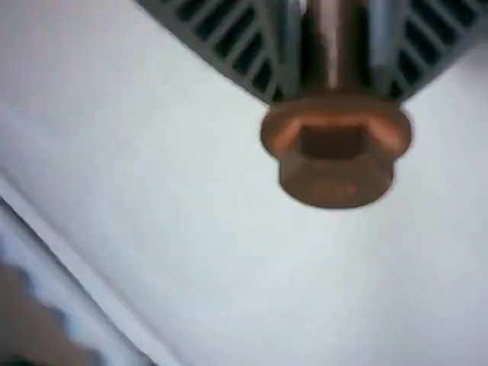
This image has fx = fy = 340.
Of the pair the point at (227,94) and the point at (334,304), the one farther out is the point at (334,304).
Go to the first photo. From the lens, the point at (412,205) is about 21 cm away.
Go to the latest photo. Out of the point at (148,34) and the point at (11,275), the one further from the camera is the point at (11,275).
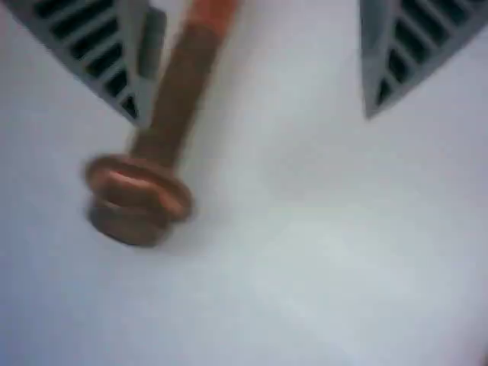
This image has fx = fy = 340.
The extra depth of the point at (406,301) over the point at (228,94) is 4 cm.
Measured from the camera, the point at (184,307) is 21 cm away.
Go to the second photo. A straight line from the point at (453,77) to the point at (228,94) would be 10 cm long.
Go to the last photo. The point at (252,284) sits 20 cm from the camera.
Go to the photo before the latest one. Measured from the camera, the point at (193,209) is 20 cm away.
